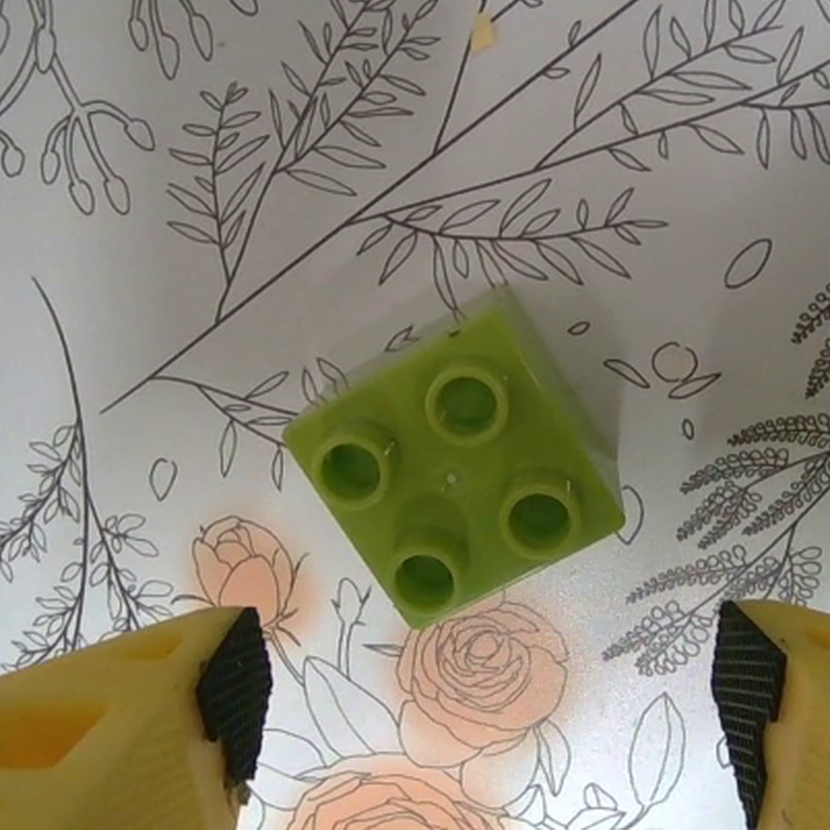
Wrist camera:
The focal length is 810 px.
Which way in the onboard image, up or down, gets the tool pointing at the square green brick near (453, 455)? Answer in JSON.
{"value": "up"}

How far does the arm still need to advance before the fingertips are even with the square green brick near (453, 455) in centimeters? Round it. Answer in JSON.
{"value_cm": 1}

